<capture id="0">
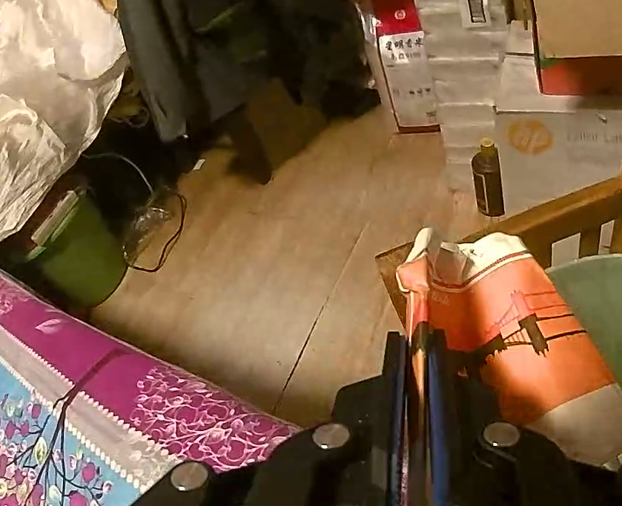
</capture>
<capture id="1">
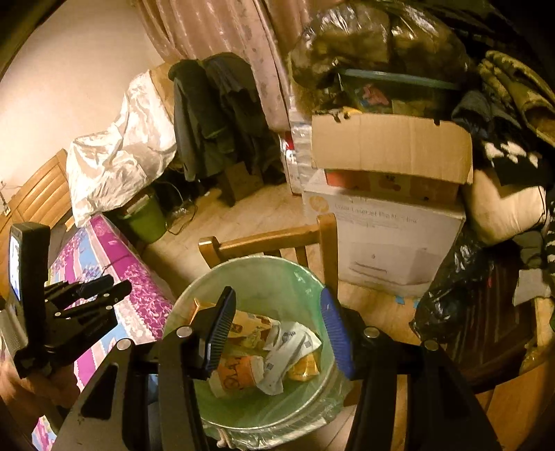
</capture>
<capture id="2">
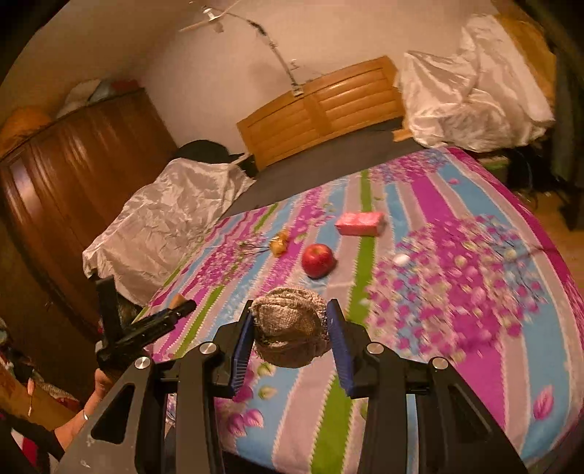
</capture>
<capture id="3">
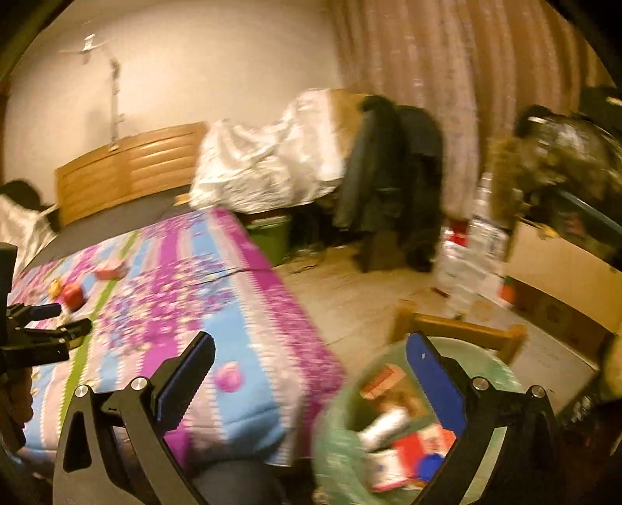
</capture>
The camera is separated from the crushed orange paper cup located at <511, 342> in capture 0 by 4.9 in.
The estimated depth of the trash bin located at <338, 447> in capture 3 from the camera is 6.8 in.
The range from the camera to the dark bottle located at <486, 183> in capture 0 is 36.9 in.
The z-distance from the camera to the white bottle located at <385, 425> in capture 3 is 9.3 in.
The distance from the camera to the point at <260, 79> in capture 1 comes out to 35.6 in.
